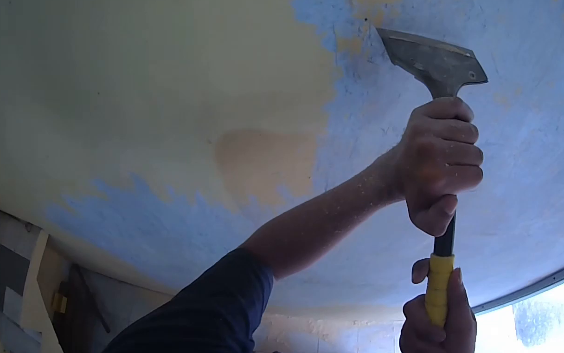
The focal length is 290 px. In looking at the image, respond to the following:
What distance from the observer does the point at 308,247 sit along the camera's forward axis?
333mm

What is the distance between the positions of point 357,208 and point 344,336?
7.057 ft

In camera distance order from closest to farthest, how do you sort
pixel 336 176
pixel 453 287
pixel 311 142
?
pixel 453 287, pixel 311 142, pixel 336 176

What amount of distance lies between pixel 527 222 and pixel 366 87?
562 millimetres

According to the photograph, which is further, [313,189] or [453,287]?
[313,189]

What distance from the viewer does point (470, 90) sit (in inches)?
9.89

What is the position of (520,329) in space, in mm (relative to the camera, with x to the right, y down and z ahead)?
(2766, 1850, 2121)

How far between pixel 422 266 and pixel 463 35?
22.1 cm

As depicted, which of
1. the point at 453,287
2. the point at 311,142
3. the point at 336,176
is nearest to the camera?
the point at 453,287

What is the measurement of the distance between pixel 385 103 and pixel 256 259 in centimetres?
24.1

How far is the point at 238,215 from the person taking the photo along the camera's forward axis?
22.53 inches

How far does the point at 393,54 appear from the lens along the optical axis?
218 millimetres

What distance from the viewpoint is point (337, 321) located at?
2060mm

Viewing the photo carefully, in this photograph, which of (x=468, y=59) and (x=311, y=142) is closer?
(x=468, y=59)

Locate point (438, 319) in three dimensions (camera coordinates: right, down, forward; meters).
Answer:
(0.138, 0.131, 0.206)

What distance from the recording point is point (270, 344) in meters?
1.984

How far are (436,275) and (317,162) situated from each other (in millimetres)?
233

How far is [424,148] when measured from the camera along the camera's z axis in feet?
0.639

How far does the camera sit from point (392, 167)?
26.0 cm

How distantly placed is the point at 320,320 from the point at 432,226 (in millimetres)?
2217

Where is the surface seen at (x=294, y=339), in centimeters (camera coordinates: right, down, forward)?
(6.1, 130.9, 203.0)

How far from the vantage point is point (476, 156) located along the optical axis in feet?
0.619
